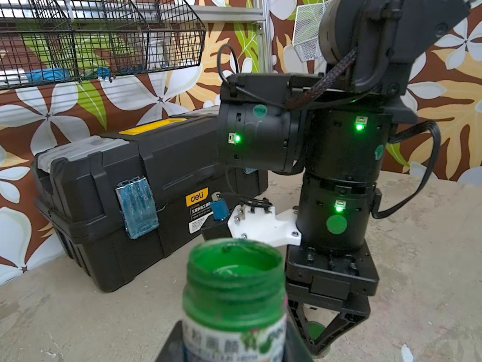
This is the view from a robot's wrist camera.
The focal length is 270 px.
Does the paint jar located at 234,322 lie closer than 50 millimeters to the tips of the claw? Yep
